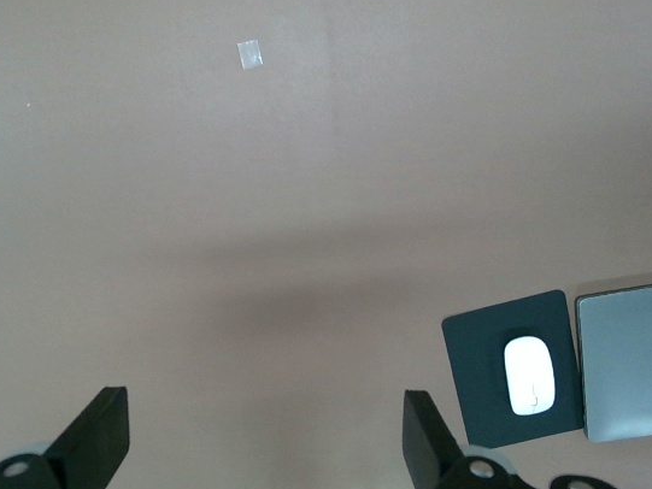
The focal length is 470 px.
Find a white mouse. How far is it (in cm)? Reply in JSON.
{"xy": [530, 376], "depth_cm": 60.5}
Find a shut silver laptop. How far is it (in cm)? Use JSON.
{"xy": [630, 358], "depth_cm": 60.7}
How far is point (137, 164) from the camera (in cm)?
58.1
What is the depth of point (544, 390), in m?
0.607
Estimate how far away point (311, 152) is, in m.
0.573
